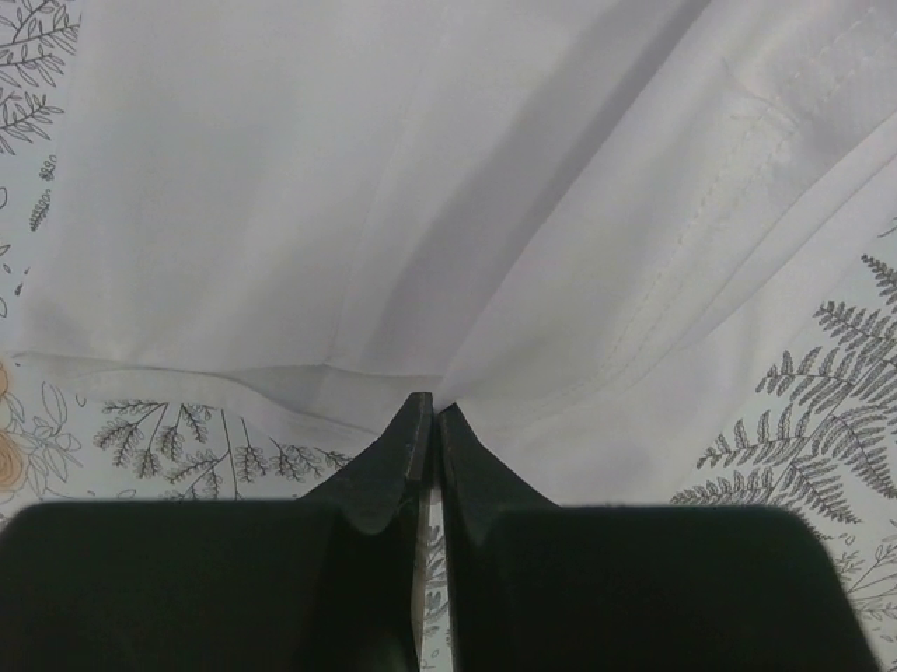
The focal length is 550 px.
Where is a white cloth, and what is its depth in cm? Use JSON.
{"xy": [565, 216], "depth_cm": 16.3}
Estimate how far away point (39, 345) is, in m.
0.190
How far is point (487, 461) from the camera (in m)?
0.096
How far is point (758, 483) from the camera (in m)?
0.212
